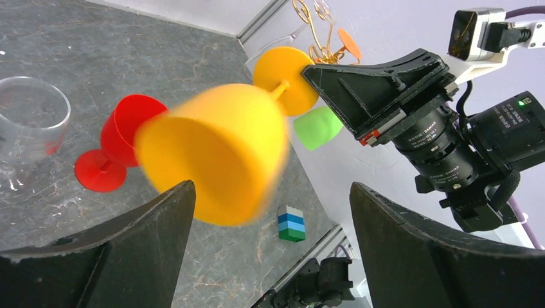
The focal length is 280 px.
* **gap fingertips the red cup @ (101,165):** 0.406 m
